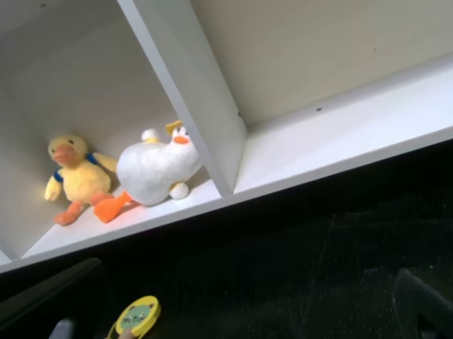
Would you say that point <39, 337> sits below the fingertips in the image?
Yes.

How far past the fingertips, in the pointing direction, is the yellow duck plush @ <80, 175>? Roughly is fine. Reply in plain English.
Around 321 mm to go.

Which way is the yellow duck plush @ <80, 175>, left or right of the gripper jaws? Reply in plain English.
I'm going with left.

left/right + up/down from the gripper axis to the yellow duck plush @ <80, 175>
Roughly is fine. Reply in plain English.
Move 264 mm to the left and 147 mm down.

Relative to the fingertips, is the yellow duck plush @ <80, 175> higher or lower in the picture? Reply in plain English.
The yellow duck plush @ <80, 175> is higher in the picture.

